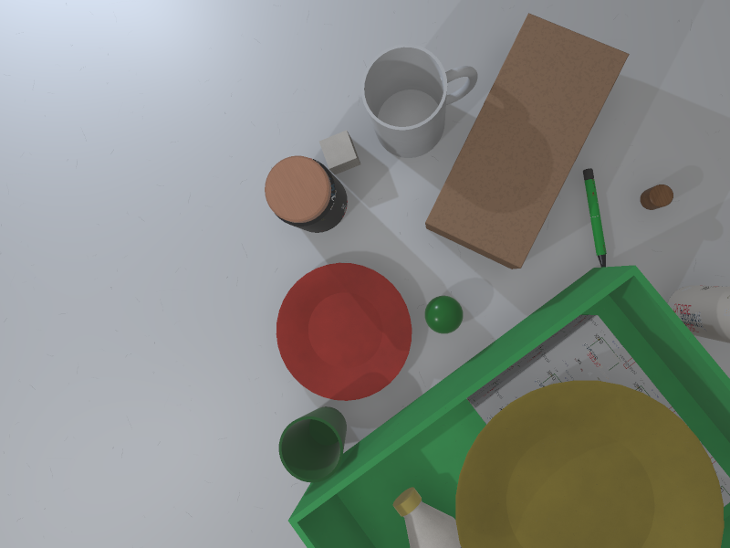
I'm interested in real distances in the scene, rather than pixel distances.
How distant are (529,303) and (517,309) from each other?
0.01 m

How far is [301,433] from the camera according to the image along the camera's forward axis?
0.58m

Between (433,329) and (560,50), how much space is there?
12.37 inches

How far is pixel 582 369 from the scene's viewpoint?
0.50m

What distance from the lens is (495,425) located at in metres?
0.47

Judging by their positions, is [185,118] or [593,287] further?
[185,118]

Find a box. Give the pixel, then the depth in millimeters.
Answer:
[525, 141], 516 millimeters

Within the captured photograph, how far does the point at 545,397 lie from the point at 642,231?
232mm

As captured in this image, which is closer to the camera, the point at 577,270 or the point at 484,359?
the point at 484,359

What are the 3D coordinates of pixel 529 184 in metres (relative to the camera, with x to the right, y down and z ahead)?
(0.167, -0.091, 0.515)

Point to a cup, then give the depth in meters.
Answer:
(314, 445), 0.595 meters

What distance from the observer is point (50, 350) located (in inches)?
25.87

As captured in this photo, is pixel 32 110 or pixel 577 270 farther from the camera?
pixel 32 110

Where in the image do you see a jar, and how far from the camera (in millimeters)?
[306,194], 510 millimeters

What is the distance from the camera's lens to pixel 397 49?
48.9cm

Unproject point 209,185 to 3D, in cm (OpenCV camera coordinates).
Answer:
(-19.3, -10.9, 63.0)

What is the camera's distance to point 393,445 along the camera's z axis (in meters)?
0.48

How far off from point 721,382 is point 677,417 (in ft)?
0.16

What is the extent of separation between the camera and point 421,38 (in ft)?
1.95

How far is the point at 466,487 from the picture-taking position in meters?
0.47

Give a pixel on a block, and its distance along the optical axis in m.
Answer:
(339,152), 0.573 m
